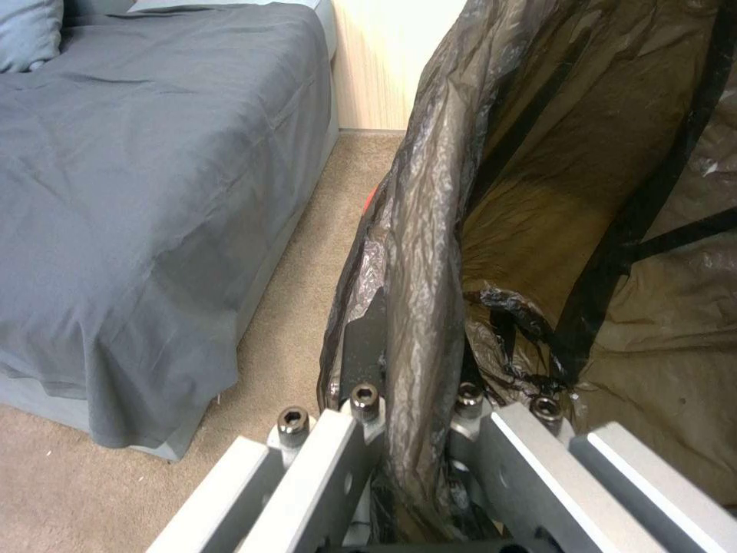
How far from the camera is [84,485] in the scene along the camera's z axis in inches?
22.63

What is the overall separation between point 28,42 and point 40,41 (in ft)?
0.060

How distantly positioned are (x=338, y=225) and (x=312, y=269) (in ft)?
0.371

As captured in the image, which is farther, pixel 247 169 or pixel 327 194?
pixel 327 194

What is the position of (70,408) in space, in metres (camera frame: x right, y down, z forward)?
(-0.462, 0.150, 0.577)

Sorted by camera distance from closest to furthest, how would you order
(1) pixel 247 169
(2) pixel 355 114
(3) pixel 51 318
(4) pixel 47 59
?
1. (3) pixel 51 318
2. (1) pixel 247 169
3. (4) pixel 47 59
4. (2) pixel 355 114

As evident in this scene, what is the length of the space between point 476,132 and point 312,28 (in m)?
0.742

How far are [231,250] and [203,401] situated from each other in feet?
0.522

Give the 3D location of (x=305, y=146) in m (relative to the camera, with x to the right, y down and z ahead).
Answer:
(-0.120, -0.193, 0.719)

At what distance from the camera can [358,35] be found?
0.905 metres

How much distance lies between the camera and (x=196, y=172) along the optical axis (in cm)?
46.6

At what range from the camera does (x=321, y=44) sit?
0.786 m

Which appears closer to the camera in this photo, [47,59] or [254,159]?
[254,159]

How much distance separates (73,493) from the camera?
0.569 m

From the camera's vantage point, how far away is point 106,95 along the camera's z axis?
1.952ft

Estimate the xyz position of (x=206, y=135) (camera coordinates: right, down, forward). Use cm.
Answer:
(-21.4, -14.5, 49.8)

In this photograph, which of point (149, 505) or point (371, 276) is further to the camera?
point (149, 505)

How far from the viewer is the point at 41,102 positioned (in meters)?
0.599

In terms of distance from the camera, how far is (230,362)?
495 millimetres

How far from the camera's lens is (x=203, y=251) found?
0.476 meters

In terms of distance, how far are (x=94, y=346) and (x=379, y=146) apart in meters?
0.772

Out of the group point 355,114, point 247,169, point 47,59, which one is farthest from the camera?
point 355,114

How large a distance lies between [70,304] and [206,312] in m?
0.144
